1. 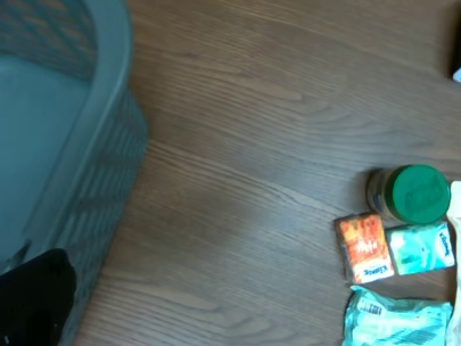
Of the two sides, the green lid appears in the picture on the right.
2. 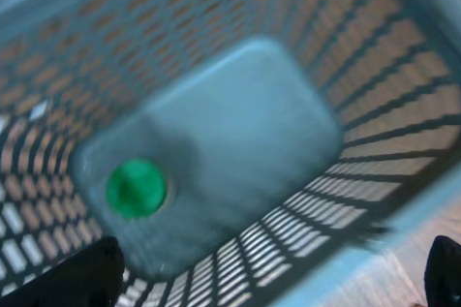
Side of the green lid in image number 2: left.
